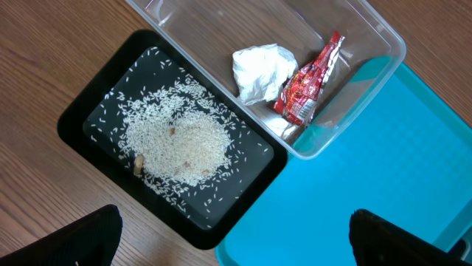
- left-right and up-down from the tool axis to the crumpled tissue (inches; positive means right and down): 1.2, -0.3
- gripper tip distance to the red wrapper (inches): 11.1
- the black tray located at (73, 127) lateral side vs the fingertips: left
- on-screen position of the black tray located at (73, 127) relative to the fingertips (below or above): above
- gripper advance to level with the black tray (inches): 9.1
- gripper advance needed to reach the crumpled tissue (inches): 9.9
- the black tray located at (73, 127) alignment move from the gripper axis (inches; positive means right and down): -9.0, 2.6
